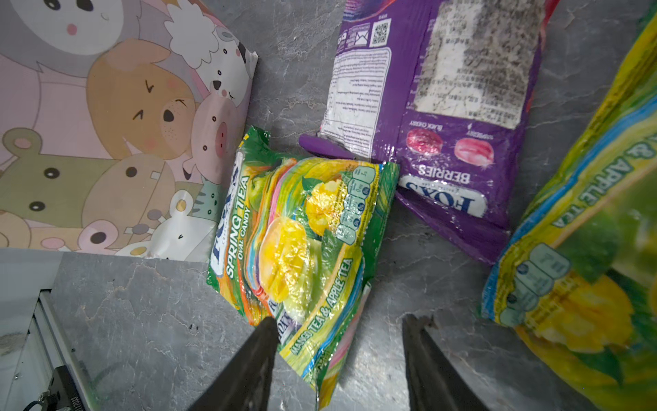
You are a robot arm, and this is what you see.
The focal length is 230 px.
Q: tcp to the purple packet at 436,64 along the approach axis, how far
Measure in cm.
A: 6.2 cm
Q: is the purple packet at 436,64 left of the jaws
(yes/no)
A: No
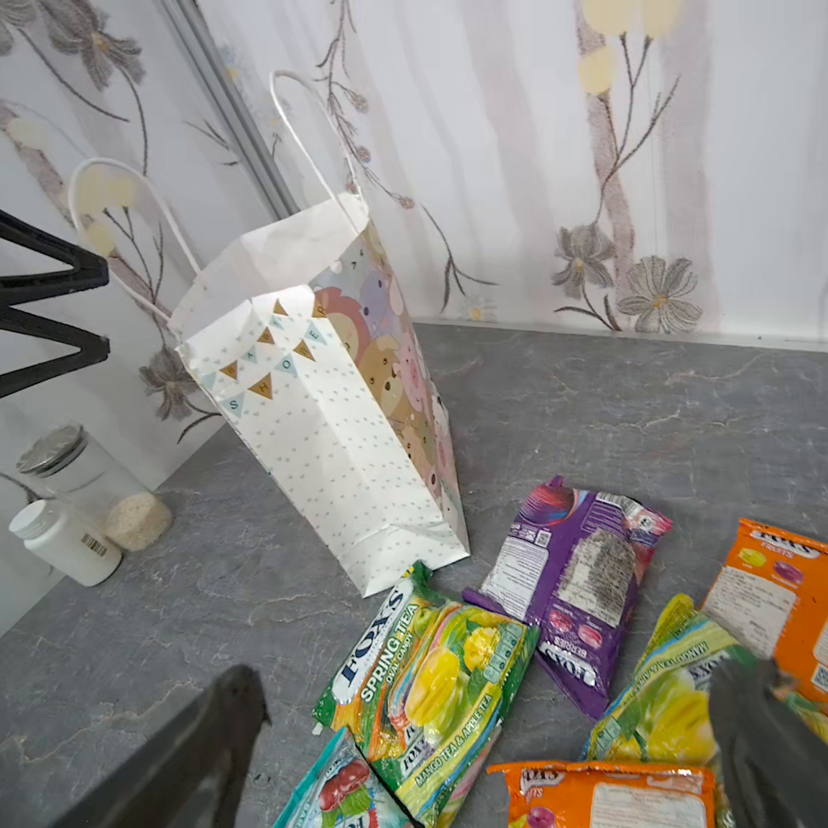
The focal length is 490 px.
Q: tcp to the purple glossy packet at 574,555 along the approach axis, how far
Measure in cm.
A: 22.9 cm
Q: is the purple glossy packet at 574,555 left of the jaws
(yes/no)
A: No
